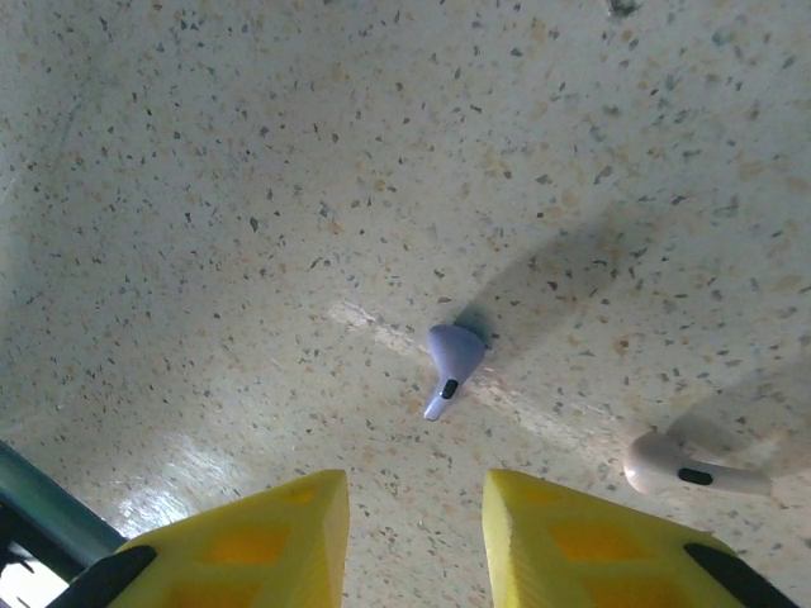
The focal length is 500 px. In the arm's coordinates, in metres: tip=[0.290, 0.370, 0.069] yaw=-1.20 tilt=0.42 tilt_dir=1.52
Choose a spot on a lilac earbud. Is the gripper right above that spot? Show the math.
Lilac earbud: pixel (451, 361)
Where the gripper would land: (487, 376)
Gap right in the picture ~ -0.007 m
Gap up in the picture ~ 0.008 m
Picture right, in the arm's axes = (cos(yaw), sin(yaw)) = (cos(-1.20), sin(-1.20)) = (0.362, -0.932)
Picture up, in the arm's axes = (-sin(yaw), cos(yaw)) = (0.932, 0.362)
Move = gap right * picture right + gap up * picture up = -0.007 * (0.362, -0.932) + 0.008 * (0.932, 0.362) = (0.005, 0.009) m
Target = tip + move = (0.290, 0.370) + (0.005, 0.009) = (0.295, 0.379) m
Distance to move = sqrt(0.005**2 + 0.009**2) = 0.010 m
Lined up (within 0.02 m)? 0.010 < 0.02, so yes
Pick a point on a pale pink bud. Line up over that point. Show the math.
Pale pink bud: pixel (691, 466)
Where the gripper would land: (487, 376)
Gap right in the picture ~ 0.053 m
Gap up in the picture ~ -0.011 m
Picture right, in the arm's axes = (cos(yaw), sin(yaw)) = (cos(-1.20), sin(-1.20)) = (0.362, -0.932)
Picture up, in the arm's axes = (-sin(yaw), cos(yaw)) = (0.932, 0.362)
Move = gap right * picture right + gap up * picture up = 0.053 * (0.362, -0.932) + (-0.011) * (0.932, 0.362) = (0.009, -0.053) m
Target = tip + move = (0.290, 0.370) + (0.009, -0.053) = (0.299, 0.317) m
Distance to move = sqrt(0.009**2 + (-0.053)**2) = 0.054 m
Lined up before moving (within 0.02 m)? 0.054 >= 0.02, so no
